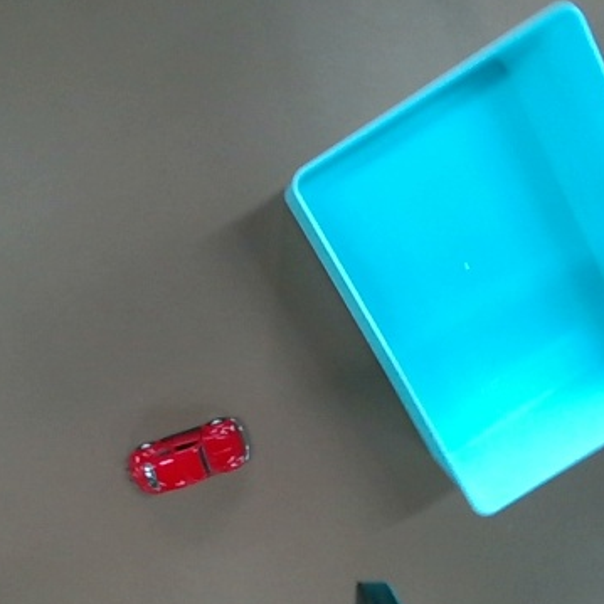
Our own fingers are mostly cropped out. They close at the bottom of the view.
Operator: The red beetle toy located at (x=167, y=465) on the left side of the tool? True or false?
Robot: True.
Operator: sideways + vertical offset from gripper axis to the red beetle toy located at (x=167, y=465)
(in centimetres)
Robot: 2.1 centimetres to the left, 5.6 centimetres down.
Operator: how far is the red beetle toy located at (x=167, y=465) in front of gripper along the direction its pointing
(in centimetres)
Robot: 31.6 centimetres.
